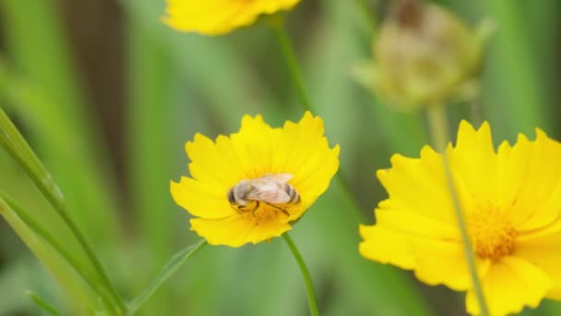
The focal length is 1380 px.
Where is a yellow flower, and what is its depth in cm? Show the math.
Pixel: (256, 180)
Edges: (187, 210), (337, 145)
Size in the image = √((337 - 187)² + (210 - 145)²) = 163 px
Actual size ≈ 3.1 cm
Distance from the camera = focal length · actual size / size in the image = 1380 · 3.1 / 163 = 26.2 cm
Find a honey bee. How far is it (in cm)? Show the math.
Pixel: (264, 193)
Edges: (228, 196), (295, 190)
Size in the image = √((295 - 228)² + (196 - 190)²) = 67 px
Actual size ≈ 1.3 cm
Distance from the camera = focal length · actual size / size in the image = 1380 · 1.3 / 67 = 26.8 cm
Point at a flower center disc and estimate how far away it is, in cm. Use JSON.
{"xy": [491, 234], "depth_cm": 24.8}
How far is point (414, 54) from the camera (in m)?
0.214
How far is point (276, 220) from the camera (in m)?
0.262
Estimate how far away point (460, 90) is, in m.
0.216
